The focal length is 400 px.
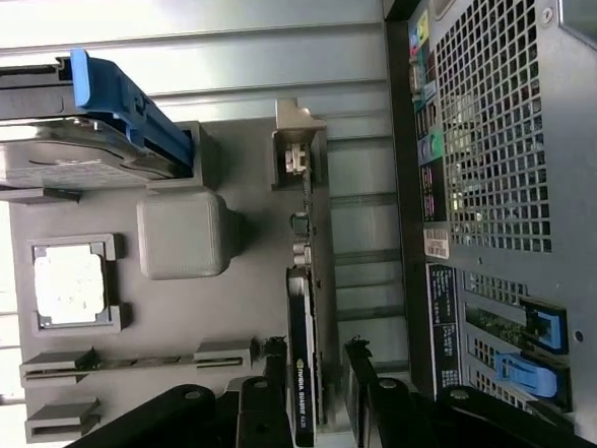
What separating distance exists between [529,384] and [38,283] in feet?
0.905

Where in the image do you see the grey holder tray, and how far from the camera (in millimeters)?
(244, 282), 271 millimeters

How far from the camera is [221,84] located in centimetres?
27.7

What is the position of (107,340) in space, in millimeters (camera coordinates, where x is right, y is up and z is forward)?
(-131, -80, 268)

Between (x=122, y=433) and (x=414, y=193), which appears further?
(x=414, y=193)

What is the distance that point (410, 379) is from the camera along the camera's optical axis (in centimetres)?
26.5

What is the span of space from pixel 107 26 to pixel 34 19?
2.01 inches

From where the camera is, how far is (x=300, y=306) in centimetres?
19.8

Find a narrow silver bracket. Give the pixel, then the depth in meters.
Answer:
[295, 155], 0.198 meters

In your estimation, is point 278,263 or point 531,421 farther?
point 278,263

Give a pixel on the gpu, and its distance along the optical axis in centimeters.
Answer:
(306, 339), 19.7 centimeters

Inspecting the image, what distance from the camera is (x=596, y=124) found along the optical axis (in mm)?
116

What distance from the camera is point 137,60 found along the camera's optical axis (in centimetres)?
27.7

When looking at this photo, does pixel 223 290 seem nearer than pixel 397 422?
No

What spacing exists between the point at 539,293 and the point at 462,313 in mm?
116

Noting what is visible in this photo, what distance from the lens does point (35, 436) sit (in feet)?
0.805

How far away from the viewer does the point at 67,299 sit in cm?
25.3

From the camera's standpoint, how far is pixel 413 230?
0.866 ft

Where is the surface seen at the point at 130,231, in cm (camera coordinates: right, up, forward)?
(-11.4, -0.5, 26.9)

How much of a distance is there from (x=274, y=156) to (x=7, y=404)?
259 mm
